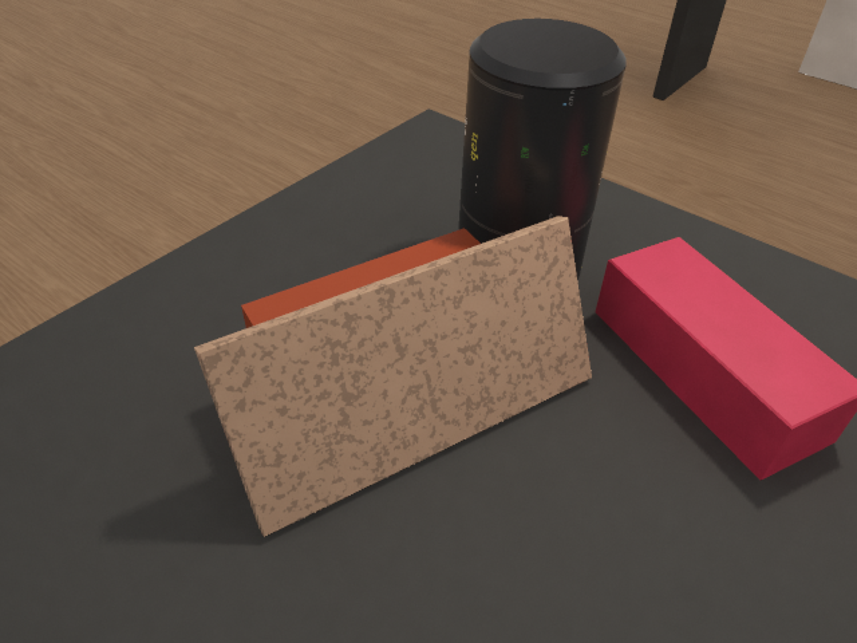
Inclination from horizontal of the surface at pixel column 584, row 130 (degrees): 90
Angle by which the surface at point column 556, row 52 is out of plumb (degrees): 90
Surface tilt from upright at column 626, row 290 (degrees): 0
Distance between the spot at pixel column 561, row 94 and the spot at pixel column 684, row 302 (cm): 10.7
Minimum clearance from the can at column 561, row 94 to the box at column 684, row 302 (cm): 1.7
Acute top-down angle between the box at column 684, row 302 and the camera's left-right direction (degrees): 63
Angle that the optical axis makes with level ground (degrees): 43
